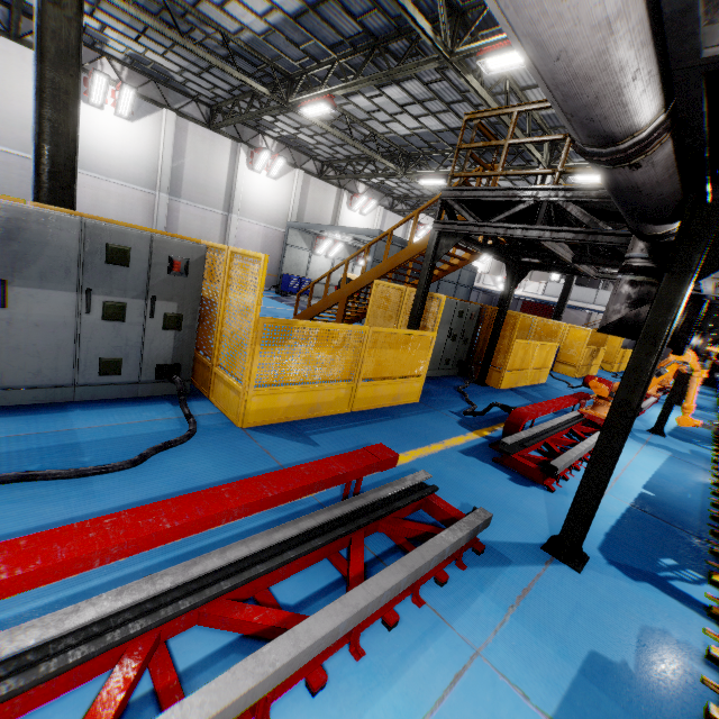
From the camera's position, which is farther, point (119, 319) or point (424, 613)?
point (119, 319)

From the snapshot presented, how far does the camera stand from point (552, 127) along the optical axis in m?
13.6

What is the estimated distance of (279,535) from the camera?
2531 mm

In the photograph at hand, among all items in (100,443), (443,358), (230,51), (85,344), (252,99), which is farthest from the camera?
(252,99)

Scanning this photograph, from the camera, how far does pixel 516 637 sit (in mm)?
2602

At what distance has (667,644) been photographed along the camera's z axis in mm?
2844

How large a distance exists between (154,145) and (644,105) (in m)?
22.0

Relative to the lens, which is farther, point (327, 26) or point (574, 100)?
point (327, 26)

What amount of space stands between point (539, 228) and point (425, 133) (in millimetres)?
13804

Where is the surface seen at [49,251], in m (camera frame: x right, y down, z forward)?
(-3.33, -1.17, 3.87)

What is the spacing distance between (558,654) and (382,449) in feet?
6.53

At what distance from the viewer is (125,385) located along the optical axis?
15.8 feet

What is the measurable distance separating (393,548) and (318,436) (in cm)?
210

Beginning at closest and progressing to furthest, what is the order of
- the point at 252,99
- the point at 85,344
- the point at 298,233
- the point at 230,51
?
the point at 85,344
the point at 230,51
the point at 252,99
the point at 298,233

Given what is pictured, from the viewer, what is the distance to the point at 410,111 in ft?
48.8

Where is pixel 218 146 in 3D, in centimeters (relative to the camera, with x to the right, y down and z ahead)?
(-779, -1177, 1988)

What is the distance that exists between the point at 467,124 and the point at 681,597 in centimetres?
1655

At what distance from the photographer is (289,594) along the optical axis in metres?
2.53

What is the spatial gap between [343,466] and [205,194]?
70.8ft

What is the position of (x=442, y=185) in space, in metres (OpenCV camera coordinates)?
(5.52, -11.60, 24.02)

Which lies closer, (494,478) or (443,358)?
(494,478)

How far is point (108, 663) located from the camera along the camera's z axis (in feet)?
5.93

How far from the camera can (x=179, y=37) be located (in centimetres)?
1134
